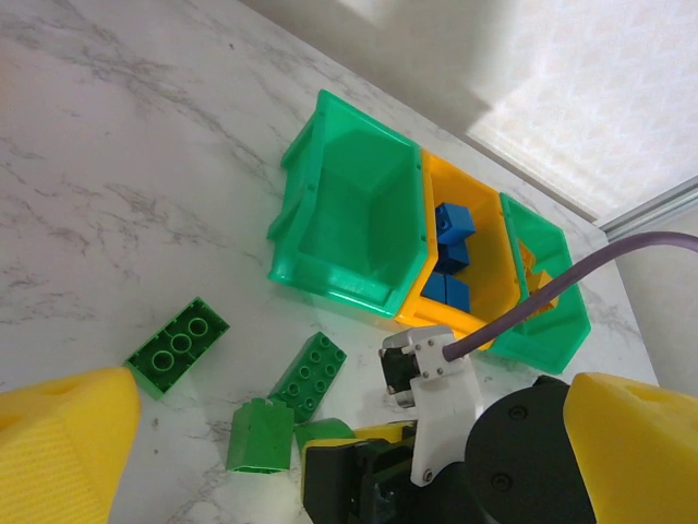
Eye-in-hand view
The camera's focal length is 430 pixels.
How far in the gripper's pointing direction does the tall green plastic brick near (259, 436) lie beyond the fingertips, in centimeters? 10.9 centimeters ahead.
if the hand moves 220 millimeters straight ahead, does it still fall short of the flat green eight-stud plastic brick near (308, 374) no
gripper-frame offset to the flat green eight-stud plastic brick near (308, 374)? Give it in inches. You'd move 1.3 inches left, 6.2 inches down and 6.5 inches forward.
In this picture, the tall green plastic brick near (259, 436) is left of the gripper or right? That's left.
